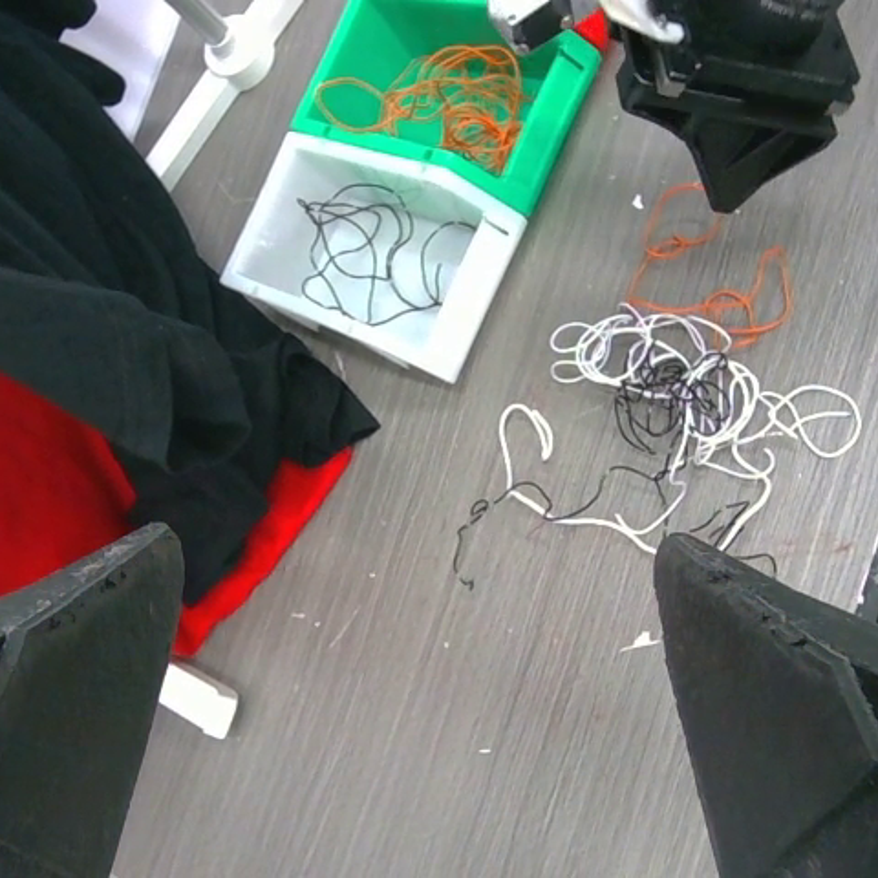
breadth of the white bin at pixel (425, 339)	12.0 centimetres.
